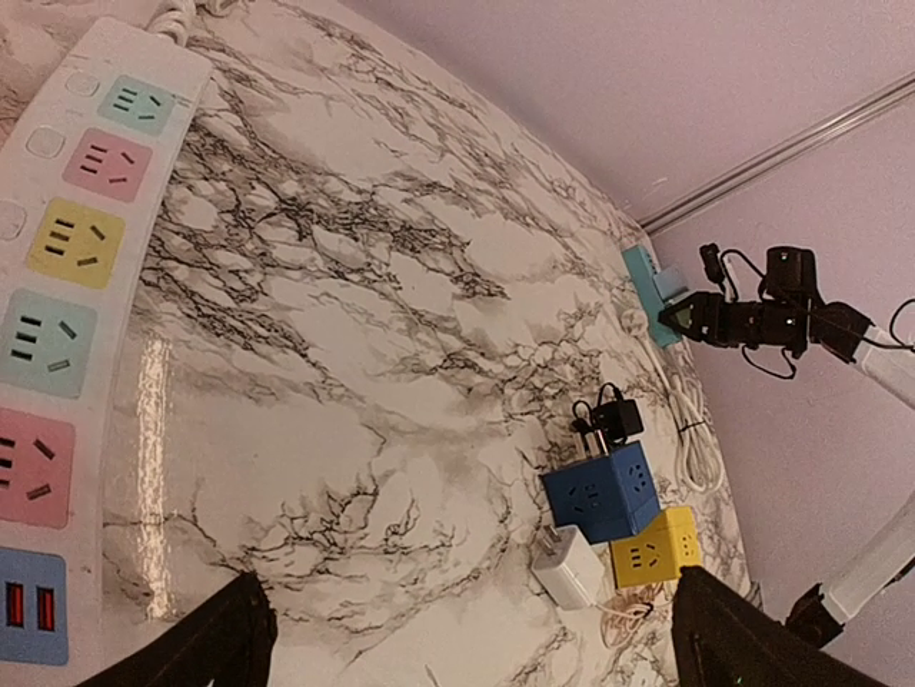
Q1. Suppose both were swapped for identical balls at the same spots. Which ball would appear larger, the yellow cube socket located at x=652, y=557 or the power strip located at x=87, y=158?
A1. The power strip

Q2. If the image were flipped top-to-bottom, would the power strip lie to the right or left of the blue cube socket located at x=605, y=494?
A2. Left

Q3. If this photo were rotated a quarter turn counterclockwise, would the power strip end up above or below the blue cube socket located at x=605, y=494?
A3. Below

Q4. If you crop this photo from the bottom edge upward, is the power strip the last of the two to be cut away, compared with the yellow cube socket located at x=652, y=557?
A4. Yes

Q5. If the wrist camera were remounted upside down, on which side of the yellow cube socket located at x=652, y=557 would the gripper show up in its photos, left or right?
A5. Right

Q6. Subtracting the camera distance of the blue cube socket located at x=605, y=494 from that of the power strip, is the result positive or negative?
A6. Negative

